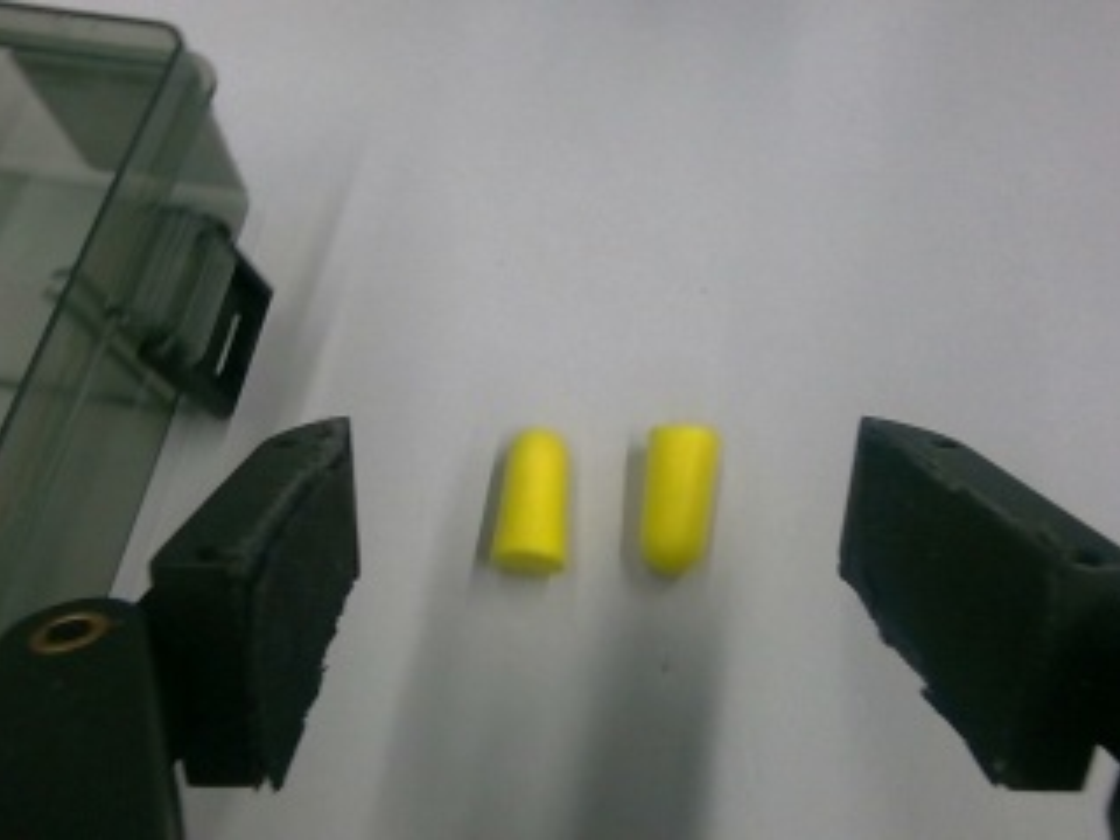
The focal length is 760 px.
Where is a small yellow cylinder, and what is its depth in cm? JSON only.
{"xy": [526, 551], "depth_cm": 12.4}
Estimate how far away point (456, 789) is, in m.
0.123
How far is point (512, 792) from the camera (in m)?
0.123
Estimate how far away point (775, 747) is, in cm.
12.7
